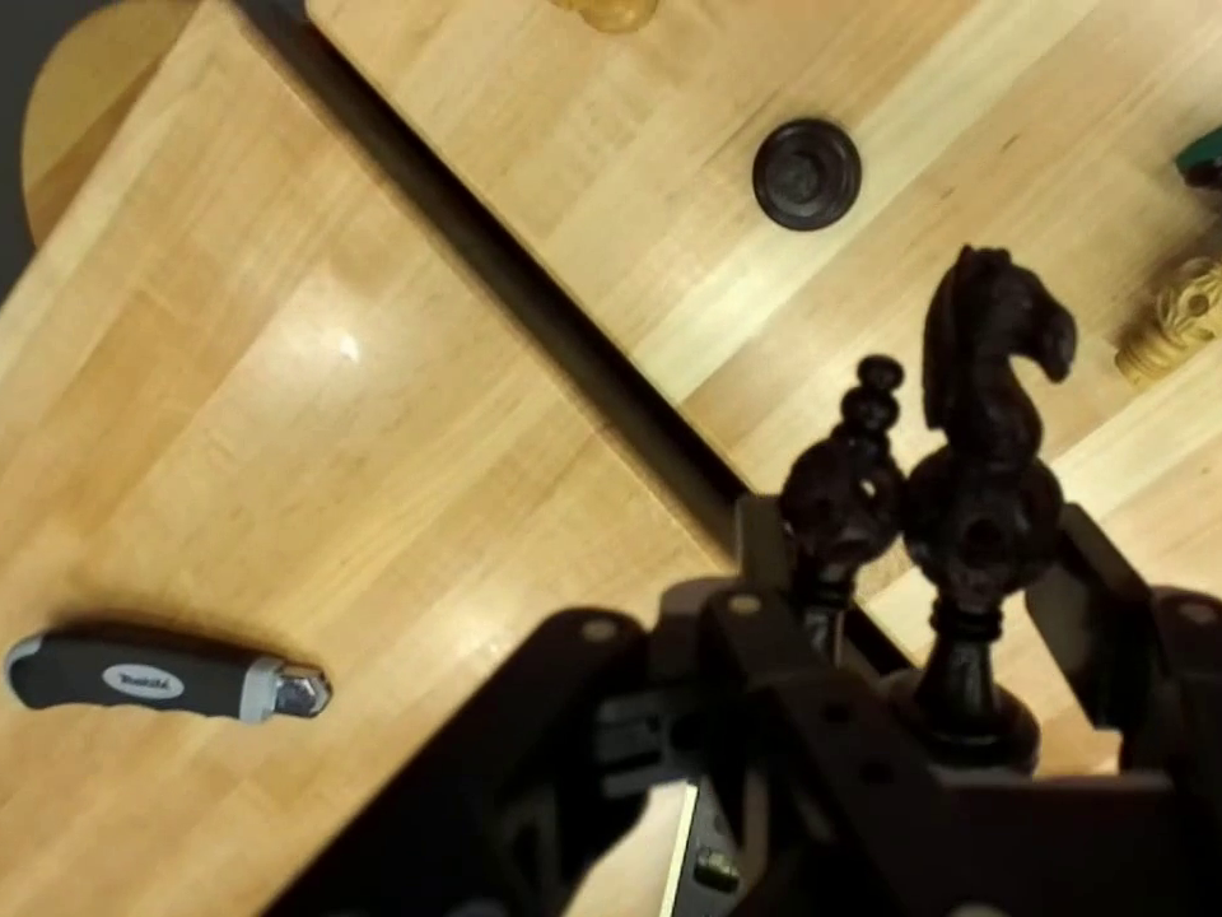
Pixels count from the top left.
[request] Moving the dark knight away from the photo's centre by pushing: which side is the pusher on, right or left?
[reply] left
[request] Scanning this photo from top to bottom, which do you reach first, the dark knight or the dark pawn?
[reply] the dark pawn
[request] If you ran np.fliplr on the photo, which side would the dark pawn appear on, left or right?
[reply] left
